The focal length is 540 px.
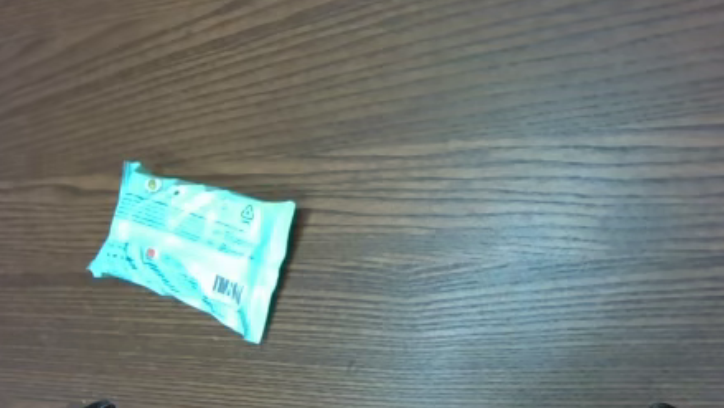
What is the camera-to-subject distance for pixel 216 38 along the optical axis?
39.3 centimetres

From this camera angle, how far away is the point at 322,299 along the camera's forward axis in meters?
0.327

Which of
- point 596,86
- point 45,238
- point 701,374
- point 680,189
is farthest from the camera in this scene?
point 45,238

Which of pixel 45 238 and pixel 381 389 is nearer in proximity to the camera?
pixel 381 389

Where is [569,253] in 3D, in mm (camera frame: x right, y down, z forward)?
(114, 27, 288)

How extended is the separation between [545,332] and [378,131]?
0.155 m

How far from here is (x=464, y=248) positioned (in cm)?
30.6

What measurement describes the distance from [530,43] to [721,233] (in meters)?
0.148

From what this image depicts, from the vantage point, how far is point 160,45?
408 millimetres

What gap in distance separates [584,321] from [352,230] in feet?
0.468

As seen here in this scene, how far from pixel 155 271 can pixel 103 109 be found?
5.95 inches

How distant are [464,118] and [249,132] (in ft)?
0.473

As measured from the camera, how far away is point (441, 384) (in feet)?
0.966

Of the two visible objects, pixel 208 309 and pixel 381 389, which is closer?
pixel 381 389

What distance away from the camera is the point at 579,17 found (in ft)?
1.029

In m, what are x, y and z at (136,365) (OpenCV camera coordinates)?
(-0.152, 0.109, 0.358)

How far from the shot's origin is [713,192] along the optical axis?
272mm

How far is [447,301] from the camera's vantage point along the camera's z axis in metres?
0.303

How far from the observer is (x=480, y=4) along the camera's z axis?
335 millimetres

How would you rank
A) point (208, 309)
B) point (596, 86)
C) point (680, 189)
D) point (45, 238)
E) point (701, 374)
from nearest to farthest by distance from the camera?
1. point (701, 374)
2. point (680, 189)
3. point (596, 86)
4. point (208, 309)
5. point (45, 238)

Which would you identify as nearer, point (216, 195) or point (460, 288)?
point (460, 288)

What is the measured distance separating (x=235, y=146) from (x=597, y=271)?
9.53 inches

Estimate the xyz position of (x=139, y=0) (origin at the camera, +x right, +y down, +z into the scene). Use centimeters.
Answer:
(-17.0, -15.5, 42.4)
